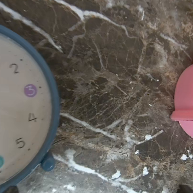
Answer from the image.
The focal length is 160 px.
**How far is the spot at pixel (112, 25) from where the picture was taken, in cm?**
It's about 19.5 cm away.

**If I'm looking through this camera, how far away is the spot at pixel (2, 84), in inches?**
The camera is 5.0 in from the spot at pixel (2, 84).

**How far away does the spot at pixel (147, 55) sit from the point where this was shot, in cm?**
The depth is 20.7 cm.

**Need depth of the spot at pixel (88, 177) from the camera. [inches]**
6.7 in or so.

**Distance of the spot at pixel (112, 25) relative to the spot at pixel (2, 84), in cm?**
It comes to 13.5 cm.

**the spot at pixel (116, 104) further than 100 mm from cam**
Yes

